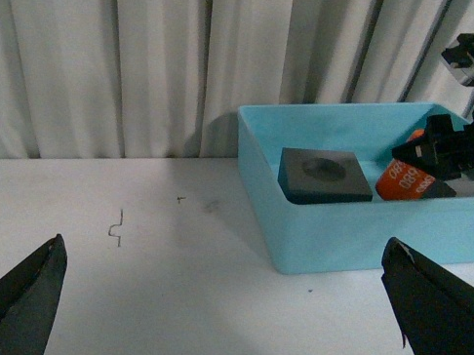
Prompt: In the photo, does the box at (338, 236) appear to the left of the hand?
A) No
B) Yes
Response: A)

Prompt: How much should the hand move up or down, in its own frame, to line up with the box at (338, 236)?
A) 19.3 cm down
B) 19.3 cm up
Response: A)

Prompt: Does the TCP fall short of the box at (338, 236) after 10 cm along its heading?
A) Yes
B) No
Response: A)

